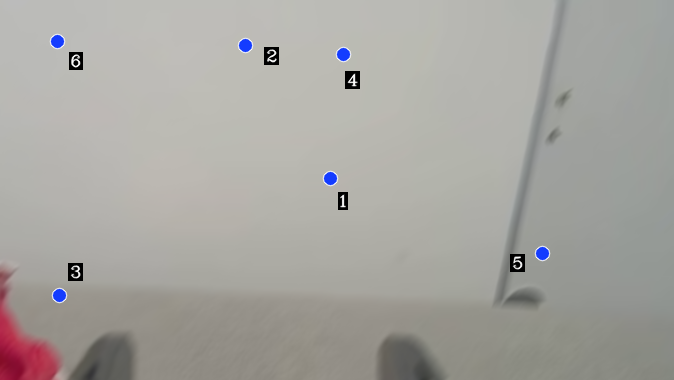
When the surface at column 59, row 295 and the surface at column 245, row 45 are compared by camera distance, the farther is the surface at column 245, row 45.
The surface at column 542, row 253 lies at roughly seventy-four centimetres from the camera.
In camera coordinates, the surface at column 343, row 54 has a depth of sixty centimetres.
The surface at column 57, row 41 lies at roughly fifty-six centimetres from the camera.
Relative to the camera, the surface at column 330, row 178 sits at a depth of sixty-three centimetres.
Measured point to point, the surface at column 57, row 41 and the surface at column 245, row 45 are seventeen centimetres apart.
